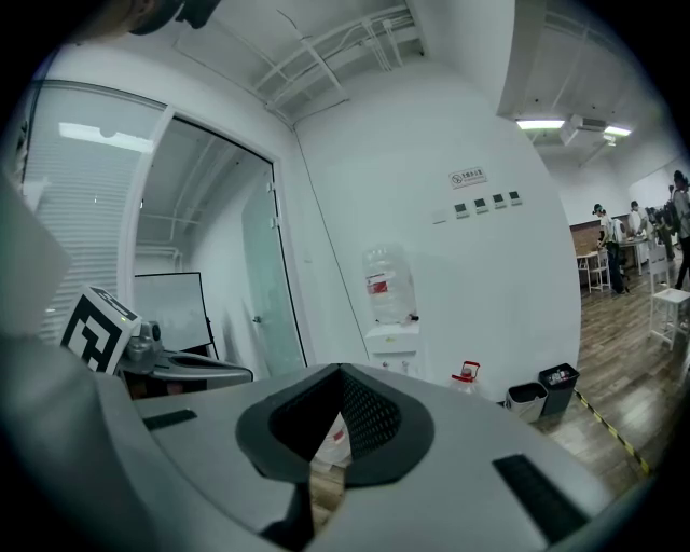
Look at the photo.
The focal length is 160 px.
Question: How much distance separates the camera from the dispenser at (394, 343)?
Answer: 2.6 feet.

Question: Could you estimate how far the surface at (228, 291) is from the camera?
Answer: 6.2 feet.

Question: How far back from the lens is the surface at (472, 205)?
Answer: 2.7 feet.

